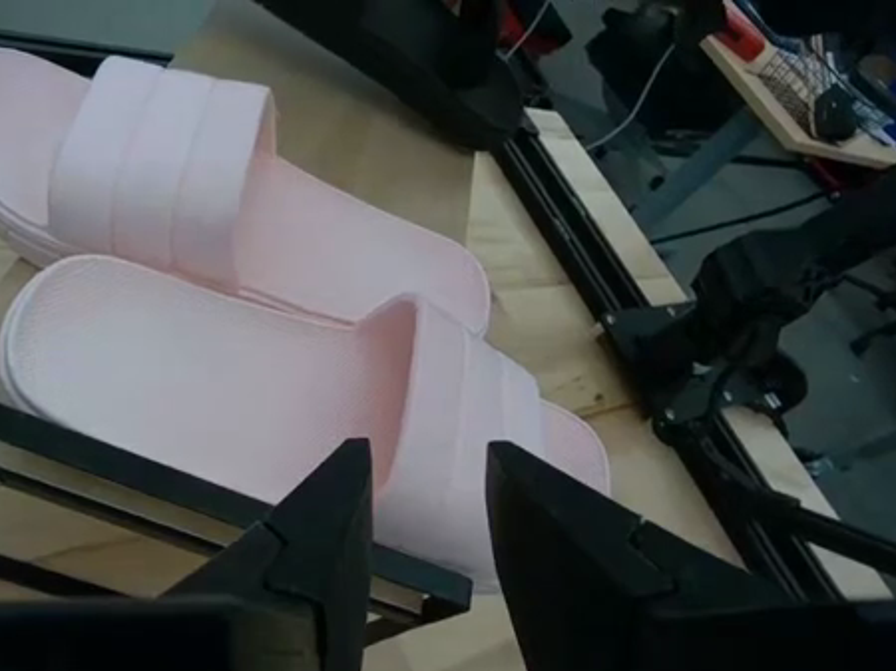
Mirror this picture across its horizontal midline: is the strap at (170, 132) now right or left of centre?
left
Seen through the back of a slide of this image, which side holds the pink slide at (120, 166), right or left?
right
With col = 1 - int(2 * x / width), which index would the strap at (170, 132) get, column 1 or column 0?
column 1
